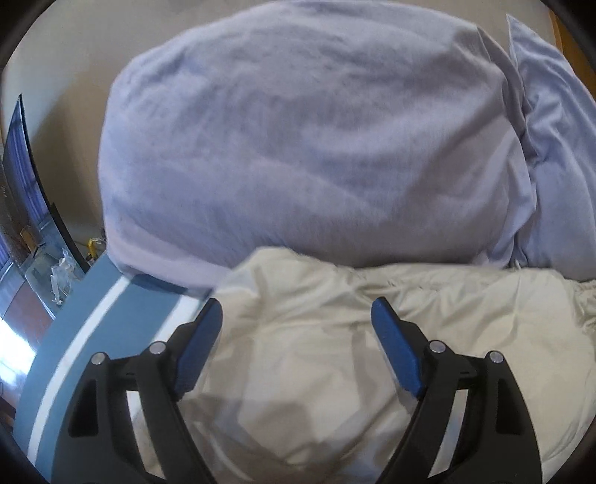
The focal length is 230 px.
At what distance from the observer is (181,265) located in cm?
23.5

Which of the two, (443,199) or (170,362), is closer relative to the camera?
(170,362)

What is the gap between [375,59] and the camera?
124 mm

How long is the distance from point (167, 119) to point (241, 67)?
3.41 inches

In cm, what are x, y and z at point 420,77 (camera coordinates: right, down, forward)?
(9.6, -12.8, 12.3)

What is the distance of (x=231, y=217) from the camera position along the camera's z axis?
7.46 inches

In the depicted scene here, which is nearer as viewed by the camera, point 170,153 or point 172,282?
point 170,153

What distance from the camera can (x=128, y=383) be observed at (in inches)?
2.10

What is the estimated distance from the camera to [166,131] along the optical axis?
0.174 metres

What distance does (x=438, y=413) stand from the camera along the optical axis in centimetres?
4.1

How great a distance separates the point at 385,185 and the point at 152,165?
0.714 ft

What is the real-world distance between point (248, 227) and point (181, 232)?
0.270 feet

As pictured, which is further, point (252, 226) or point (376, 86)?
point (252, 226)

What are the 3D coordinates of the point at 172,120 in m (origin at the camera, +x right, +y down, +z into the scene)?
(-0.117, -0.115, 0.170)

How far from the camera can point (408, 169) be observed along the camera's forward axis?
14.7 centimetres

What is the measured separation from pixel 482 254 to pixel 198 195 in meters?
0.304

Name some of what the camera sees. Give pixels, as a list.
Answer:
- dark screen (26, 194)
- cream padded garment (428, 328)

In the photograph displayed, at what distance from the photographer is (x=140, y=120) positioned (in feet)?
0.597
